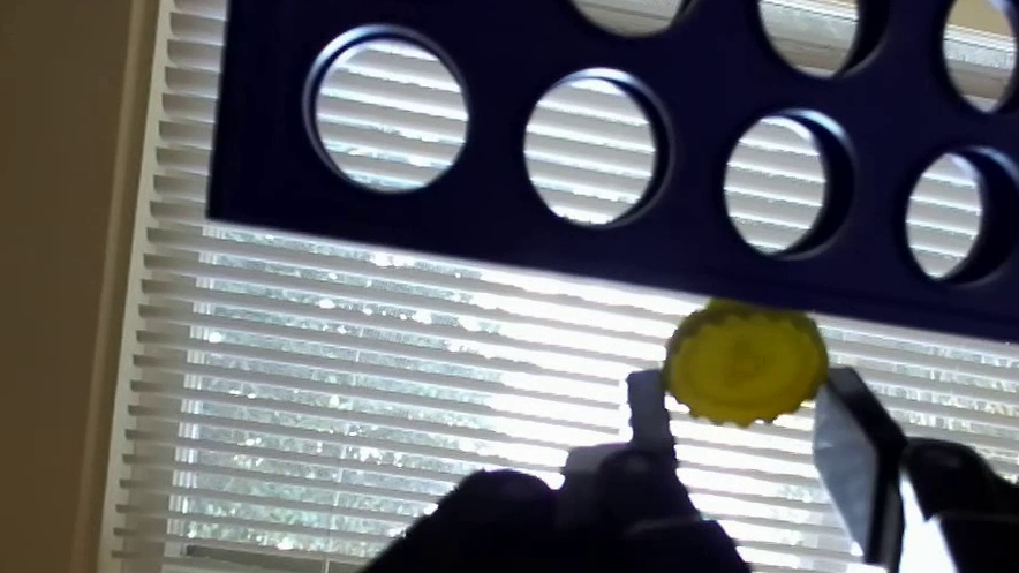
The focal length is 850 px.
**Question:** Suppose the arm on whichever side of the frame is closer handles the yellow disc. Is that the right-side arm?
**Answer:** yes

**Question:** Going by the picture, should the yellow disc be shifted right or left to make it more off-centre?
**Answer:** right

